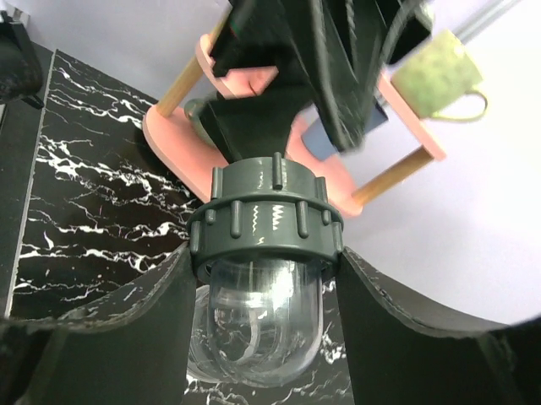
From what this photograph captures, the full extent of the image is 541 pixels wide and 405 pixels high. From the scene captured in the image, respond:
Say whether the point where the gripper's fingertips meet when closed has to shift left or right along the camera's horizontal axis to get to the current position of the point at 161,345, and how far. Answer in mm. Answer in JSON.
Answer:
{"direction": "left", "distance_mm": 31}

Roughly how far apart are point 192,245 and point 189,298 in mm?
20

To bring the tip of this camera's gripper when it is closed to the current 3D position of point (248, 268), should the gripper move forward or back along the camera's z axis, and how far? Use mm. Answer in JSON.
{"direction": "back", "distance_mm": 30}

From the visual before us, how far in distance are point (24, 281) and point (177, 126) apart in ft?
1.237

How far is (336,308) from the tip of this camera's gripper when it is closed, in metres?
0.625

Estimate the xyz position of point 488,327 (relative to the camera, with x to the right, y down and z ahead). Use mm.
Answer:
(37, 21, 57)

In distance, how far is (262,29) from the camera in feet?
0.550

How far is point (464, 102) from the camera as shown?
75.0cm

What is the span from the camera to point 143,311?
8.2 centimetres

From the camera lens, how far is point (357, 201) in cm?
58.9

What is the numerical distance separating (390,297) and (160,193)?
1.633 feet

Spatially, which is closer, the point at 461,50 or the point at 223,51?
the point at 223,51

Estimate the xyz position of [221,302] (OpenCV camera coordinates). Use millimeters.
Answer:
(-19, 35, 120)

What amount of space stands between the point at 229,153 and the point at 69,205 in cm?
30.8

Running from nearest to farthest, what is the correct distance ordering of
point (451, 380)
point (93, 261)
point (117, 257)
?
point (451, 380) < point (93, 261) < point (117, 257)

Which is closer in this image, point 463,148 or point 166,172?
point 166,172

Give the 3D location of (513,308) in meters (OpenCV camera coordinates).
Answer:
(0.448, 0.191, 0.611)

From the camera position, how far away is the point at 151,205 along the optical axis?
50.8cm

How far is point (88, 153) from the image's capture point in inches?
18.76

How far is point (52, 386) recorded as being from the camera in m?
0.053

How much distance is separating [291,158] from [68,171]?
306 mm

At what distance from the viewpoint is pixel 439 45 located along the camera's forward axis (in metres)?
0.416

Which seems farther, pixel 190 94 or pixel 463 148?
pixel 463 148

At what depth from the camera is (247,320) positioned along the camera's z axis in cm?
11.4

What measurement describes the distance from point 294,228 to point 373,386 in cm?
5.4

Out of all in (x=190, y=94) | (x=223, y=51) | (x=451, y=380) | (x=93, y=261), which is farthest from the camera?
(x=190, y=94)

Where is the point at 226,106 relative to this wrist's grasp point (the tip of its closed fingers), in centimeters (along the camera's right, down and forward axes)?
(-2.8, -8.3, 6.3)
